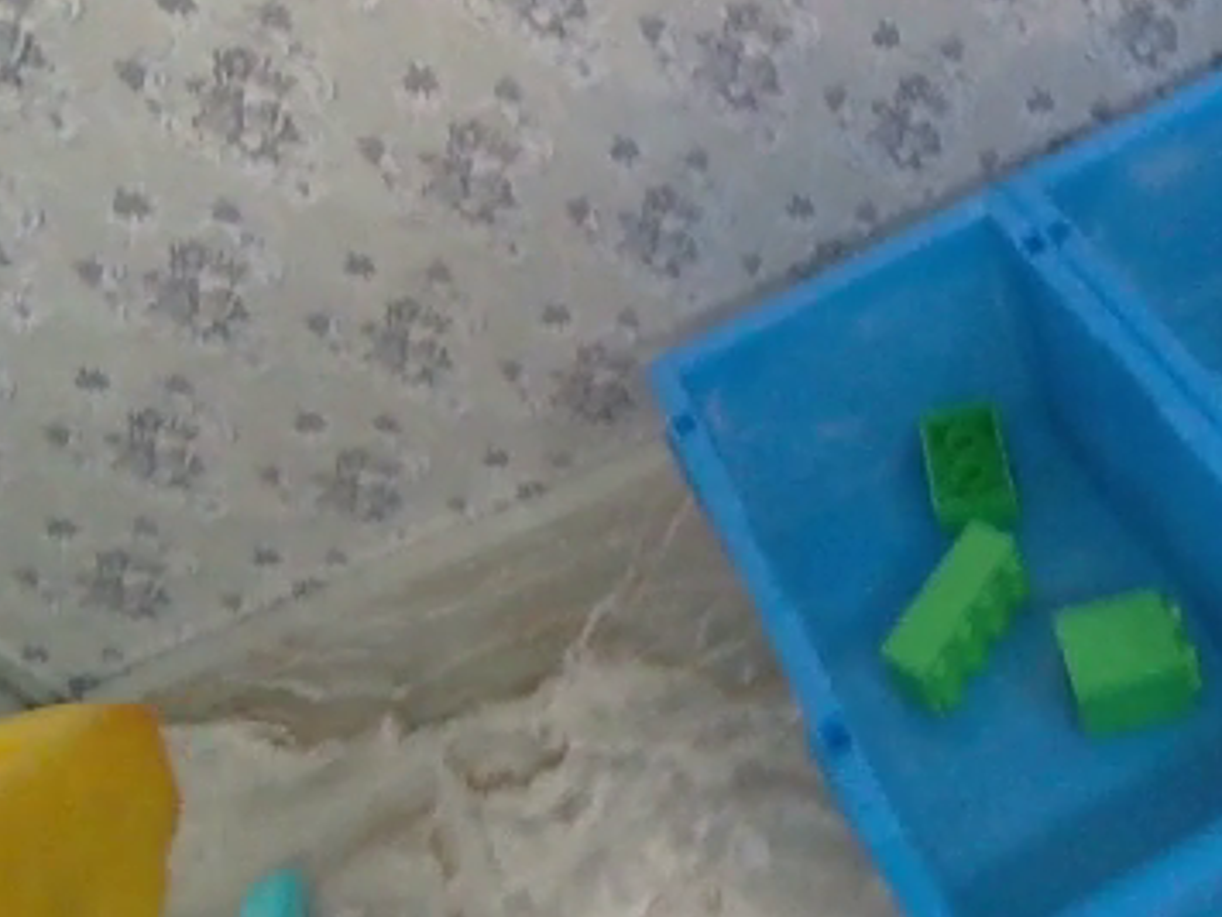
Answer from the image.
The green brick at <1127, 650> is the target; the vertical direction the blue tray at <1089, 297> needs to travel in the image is down.
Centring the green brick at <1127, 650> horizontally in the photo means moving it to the left.
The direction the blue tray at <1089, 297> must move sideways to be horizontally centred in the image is left.
